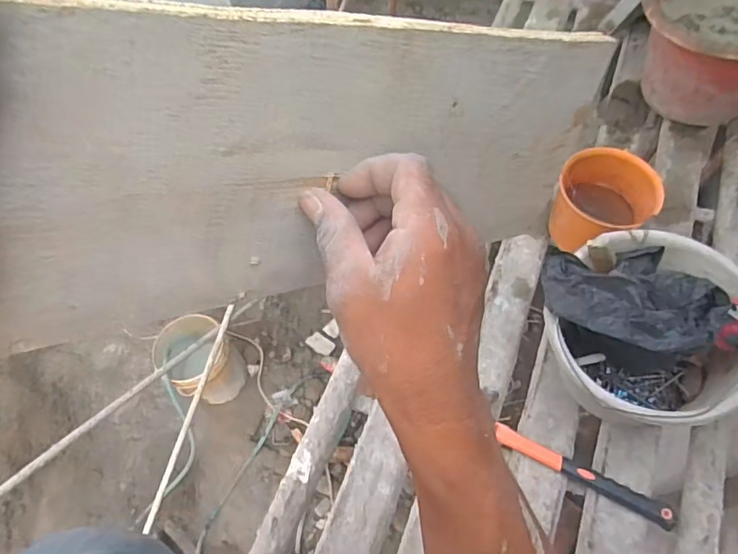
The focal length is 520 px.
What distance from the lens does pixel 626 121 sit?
97.6 centimetres

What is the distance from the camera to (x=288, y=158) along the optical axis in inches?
10.52

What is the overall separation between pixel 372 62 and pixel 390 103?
0.025m

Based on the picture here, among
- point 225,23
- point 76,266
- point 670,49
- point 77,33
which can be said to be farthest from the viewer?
point 670,49

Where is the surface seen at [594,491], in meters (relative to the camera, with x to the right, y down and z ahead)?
(0.288, 0.274, 0.664)

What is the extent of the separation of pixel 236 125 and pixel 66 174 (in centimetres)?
7.3

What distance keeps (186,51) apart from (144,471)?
96.82 inches

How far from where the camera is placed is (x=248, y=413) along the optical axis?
230.5 cm

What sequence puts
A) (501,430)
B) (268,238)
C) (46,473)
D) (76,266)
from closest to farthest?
(76,266) → (268,238) → (501,430) → (46,473)

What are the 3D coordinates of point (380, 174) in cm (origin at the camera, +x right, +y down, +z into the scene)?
(0.6, -5.3, 27.0)

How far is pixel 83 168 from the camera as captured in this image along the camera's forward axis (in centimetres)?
21.7

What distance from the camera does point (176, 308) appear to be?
28.5 centimetres

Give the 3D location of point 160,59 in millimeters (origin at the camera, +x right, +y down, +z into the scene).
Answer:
(-82, -85, 207)

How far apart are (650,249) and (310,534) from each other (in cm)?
55.5

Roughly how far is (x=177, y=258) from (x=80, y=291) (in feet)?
0.153

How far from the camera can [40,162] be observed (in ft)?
0.675

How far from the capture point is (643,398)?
67.0cm

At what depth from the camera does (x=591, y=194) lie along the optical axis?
0.807 m

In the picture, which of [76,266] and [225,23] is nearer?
[225,23]

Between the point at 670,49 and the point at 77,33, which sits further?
the point at 670,49

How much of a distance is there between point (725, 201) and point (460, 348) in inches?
33.30

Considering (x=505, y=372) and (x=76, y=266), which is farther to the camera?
(x=505, y=372)

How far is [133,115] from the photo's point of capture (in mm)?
215
